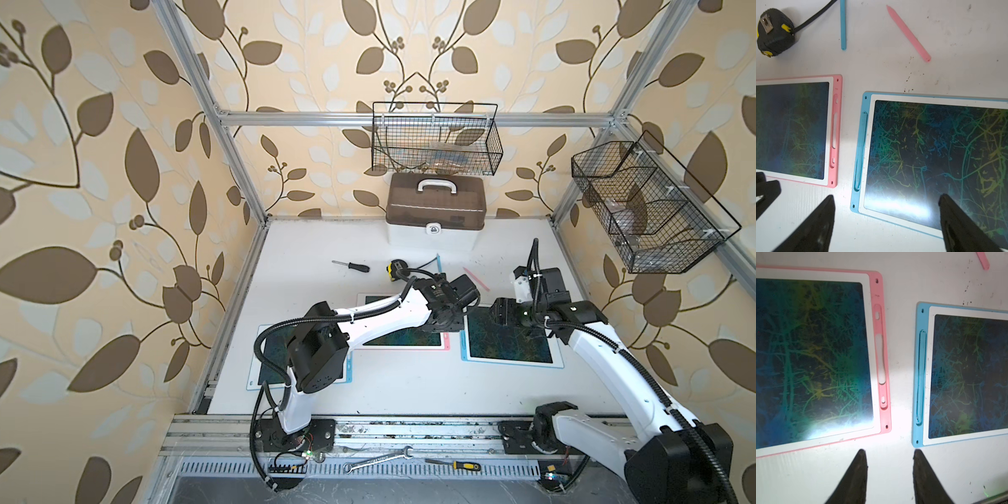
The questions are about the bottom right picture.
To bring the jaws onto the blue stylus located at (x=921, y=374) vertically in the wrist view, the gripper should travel 0.4 cm up.
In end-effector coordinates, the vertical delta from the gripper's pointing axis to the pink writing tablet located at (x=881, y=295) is 9.3 cm up.
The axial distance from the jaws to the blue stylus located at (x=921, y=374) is 11.1 cm.
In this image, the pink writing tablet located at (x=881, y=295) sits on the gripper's left.
